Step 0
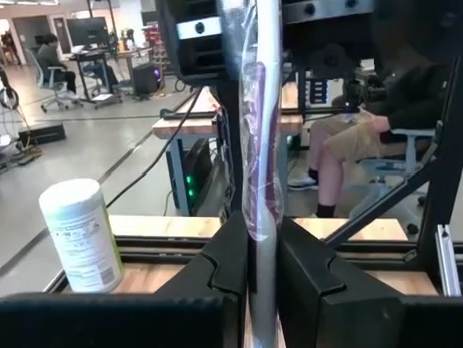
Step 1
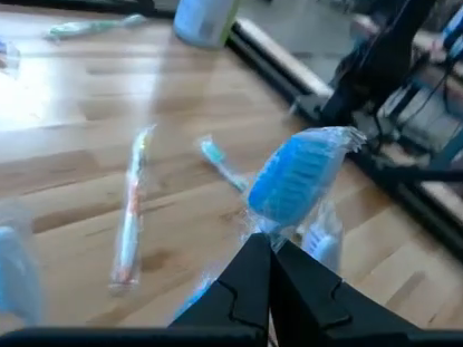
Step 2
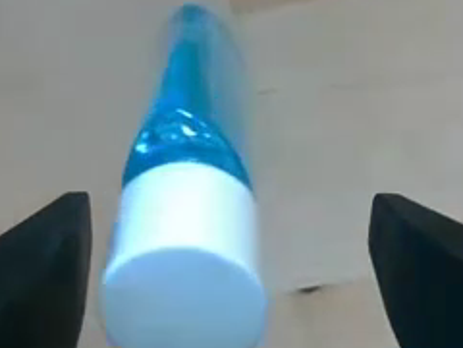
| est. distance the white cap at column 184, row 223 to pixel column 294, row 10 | 8.4 cm |
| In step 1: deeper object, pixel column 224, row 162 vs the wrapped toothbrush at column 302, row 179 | Pixel column 224, row 162 |
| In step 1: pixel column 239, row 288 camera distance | 6.7 cm |
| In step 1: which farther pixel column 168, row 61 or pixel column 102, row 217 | Pixel column 168, row 61 |
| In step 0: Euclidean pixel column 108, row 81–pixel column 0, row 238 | 374.9 cm |
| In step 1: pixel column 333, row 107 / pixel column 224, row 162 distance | 25.5 cm |
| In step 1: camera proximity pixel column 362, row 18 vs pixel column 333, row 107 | Pixel column 333, row 107 |
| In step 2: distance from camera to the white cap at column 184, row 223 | 8.5 cm |
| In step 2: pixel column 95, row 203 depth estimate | 18.0 cm |
